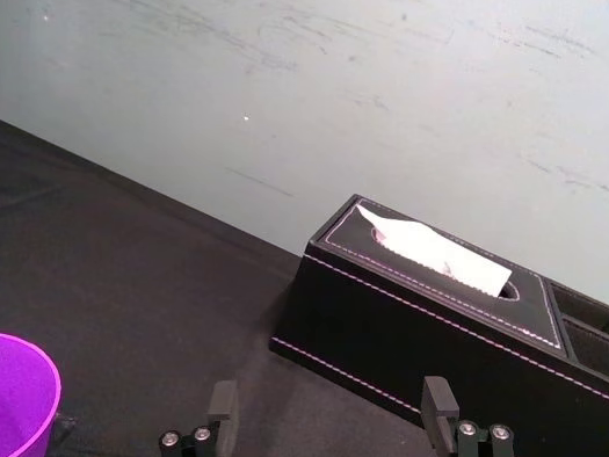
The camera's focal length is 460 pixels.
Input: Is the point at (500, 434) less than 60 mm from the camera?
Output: nope
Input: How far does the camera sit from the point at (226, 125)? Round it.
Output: About 74 cm from the camera.
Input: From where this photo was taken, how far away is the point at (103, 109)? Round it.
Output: About 81 cm from the camera.
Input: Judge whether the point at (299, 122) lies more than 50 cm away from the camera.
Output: yep
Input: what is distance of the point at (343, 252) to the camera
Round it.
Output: Approximately 30 cm.
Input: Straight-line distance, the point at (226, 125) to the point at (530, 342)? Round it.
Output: Just about 58 cm.
